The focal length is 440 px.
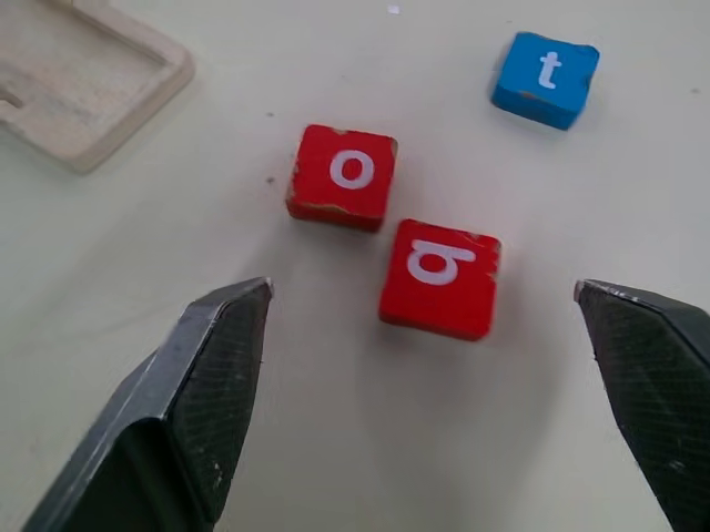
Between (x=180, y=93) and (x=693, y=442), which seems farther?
(x=180, y=93)

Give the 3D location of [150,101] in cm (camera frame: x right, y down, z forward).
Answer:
(-7.0, -5.7, 15.1)

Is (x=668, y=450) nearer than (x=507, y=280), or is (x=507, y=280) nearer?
(x=668, y=450)

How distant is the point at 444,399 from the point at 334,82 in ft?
0.380

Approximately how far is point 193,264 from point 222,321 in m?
0.060

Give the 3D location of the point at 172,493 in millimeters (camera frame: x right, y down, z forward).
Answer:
(-25, 33, 62)

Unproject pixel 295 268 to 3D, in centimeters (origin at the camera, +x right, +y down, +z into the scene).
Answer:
(-1.6, 0.1, 12.9)

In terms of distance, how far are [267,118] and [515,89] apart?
0.087 metres

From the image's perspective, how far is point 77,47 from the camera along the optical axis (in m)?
0.158

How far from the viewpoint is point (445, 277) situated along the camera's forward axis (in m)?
0.122

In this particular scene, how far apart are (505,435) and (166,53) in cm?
17.0

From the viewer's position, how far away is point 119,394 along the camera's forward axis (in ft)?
0.198

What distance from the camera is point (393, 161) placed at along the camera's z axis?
0.134 metres

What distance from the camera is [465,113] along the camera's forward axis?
0.155 meters

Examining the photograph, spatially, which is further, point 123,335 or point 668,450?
point 123,335

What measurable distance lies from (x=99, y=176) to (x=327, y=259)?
7.9cm

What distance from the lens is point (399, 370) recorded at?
0.118 m

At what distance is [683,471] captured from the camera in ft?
0.218

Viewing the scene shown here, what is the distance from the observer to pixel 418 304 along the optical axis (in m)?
0.120

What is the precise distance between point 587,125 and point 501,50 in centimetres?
4.4

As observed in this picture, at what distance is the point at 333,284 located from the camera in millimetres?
127
